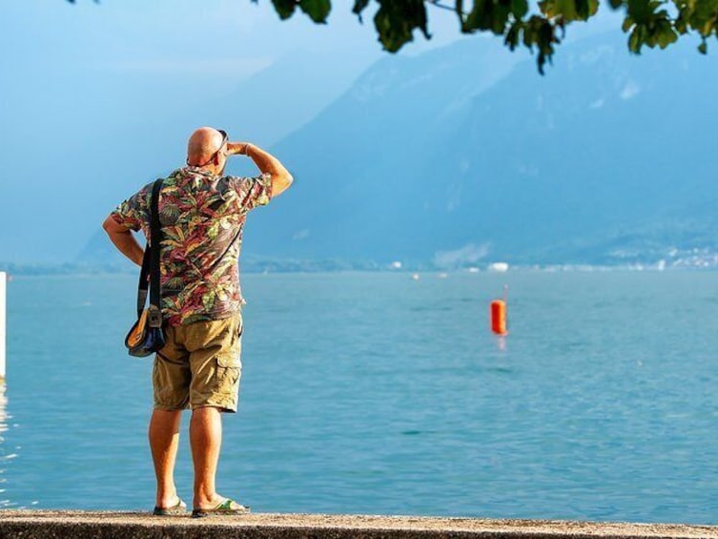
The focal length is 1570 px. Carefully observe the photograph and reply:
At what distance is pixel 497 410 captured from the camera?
30341mm

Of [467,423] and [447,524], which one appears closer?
[447,524]

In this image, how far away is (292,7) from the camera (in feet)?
15.6

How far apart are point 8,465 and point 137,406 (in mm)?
11550

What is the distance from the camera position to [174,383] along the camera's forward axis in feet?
23.5

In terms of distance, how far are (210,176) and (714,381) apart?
34065 mm

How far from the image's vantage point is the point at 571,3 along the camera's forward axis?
17.5 feet

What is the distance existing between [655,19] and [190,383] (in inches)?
104

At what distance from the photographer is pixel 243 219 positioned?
717 centimetres

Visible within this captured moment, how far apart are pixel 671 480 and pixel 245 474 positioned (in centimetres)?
533

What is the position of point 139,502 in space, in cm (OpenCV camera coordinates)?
(-234, 248, 1675)

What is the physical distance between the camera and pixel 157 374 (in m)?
7.20

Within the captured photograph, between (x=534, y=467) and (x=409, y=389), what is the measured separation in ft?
55.4

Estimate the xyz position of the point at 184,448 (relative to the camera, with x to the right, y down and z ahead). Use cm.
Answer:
(-239, 245, 2147)

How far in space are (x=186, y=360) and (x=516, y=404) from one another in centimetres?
2540

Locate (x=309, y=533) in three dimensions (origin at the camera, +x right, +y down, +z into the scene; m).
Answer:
(-0.20, 1.04, 6.18)

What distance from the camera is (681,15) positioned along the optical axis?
6.86 m

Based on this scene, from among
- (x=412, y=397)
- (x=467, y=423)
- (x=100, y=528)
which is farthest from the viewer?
(x=412, y=397)

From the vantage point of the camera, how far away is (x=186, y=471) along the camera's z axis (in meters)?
19.2

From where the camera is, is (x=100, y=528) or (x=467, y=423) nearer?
(x=100, y=528)

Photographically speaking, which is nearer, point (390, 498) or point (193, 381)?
point (193, 381)

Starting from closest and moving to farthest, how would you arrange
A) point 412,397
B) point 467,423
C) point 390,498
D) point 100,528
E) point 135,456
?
point 100,528 → point 390,498 → point 135,456 → point 467,423 → point 412,397

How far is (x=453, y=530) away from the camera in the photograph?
20.1ft
